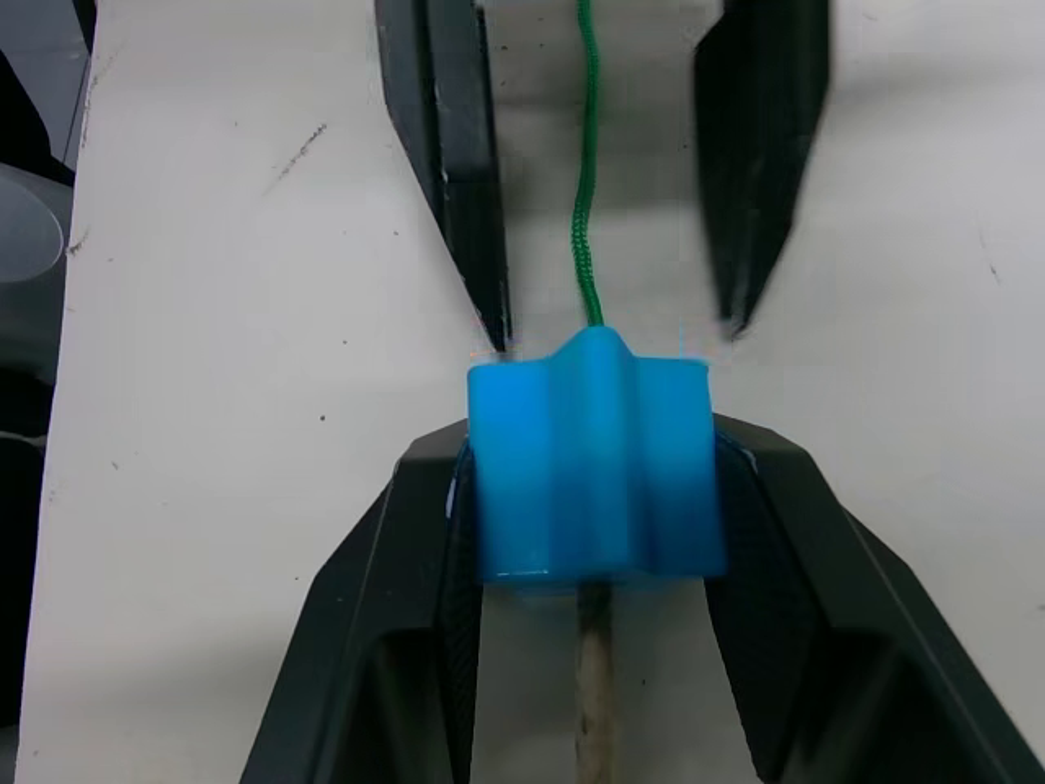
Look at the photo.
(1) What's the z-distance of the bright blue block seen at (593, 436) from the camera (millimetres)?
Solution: 74 millimetres.
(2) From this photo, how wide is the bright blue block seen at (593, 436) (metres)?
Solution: 0.030 metres.
